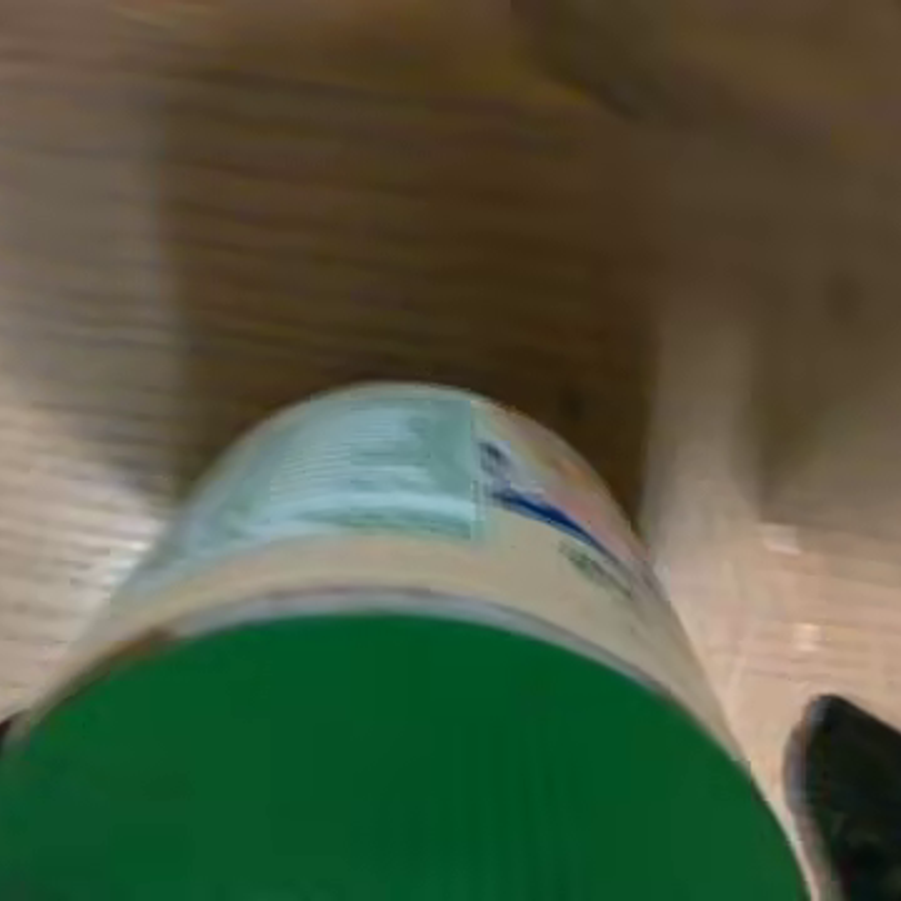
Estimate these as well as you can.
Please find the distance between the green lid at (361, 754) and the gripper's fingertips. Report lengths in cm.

4.8 cm.

